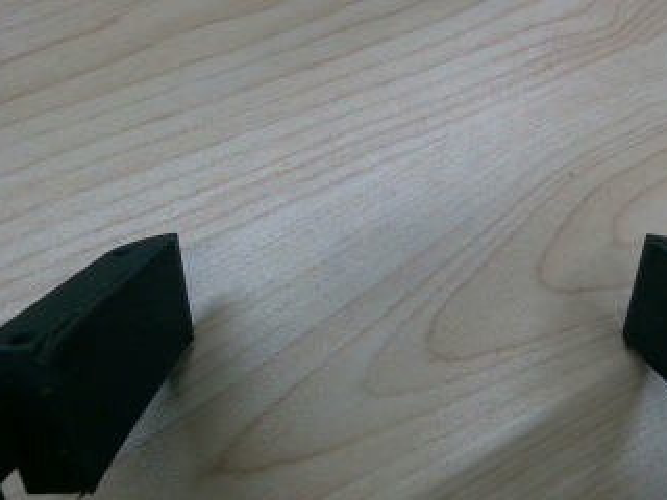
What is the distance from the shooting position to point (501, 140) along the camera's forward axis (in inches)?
3.61

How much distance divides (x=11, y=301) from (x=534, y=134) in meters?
0.104

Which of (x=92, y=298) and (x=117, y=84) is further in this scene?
(x=117, y=84)

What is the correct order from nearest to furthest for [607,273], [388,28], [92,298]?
[92,298] → [607,273] → [388,28]

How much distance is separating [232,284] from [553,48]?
0.294ft

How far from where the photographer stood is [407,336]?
7.6cm

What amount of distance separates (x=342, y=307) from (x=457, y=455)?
1.17 inches

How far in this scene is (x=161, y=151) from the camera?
0.313 feet

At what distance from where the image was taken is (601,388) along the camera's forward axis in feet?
0.230

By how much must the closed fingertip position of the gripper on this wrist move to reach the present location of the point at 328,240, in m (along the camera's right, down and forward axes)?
(-0.020, -0.004, -0.026)

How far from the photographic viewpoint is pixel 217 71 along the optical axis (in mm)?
104

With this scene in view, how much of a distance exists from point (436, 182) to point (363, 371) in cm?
4.0

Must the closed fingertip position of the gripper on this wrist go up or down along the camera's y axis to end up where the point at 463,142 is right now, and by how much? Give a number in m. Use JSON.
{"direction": "up", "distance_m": 0.025}

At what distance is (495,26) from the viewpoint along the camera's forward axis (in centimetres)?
10.6

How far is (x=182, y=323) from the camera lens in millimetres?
72

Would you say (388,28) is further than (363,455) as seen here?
Yes

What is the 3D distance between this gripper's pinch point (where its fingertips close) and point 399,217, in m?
0.027

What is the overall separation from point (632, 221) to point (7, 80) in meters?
0.135

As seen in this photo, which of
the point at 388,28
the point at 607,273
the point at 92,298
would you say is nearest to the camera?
the point at 92,298

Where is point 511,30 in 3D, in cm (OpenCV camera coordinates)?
(4.3, -5.3, 10.5)

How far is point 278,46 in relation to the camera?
0.106m

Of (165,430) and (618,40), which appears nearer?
(165,430)

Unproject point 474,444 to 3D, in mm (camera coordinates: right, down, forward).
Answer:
(22, 30, 68)

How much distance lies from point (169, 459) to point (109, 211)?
0.155 ft

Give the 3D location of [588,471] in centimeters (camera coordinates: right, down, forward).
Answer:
(3.9, 3.4, 6.5)

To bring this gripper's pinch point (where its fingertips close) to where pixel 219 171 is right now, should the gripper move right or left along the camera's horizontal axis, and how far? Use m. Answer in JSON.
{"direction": "left", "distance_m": 0.042}

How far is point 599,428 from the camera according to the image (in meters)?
0.068
